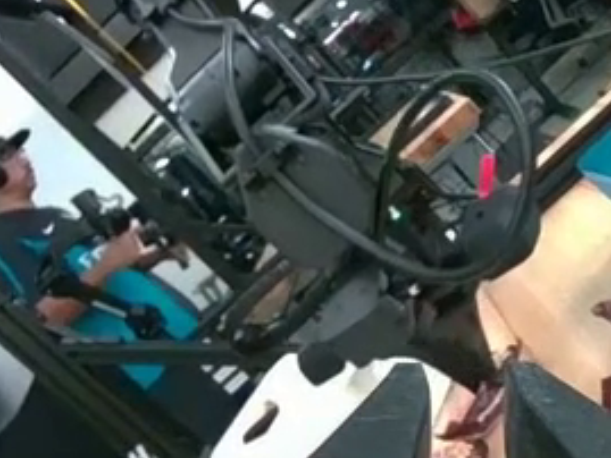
Operator: From where the camera stands, is pixel <235, 57> or pixel <400, 427> closer?
Robot: pixel <400, 427>
Operator: At what distance from the camera does pixel <596, 75> appear? (Unit: m)
Robot: 3.882
Operator: Work out how far pixel <273, 141> is from the camera's viewpoint. (Unit: m)
Robot: 0.382
Operator: closest to cam between pixel <605, 388> and pixel <235, 69>?
Robot: pixel <605, 388>
Operator: Camera-to-pixel <414, 320> range? (Unit: m)
Robot: 0.424
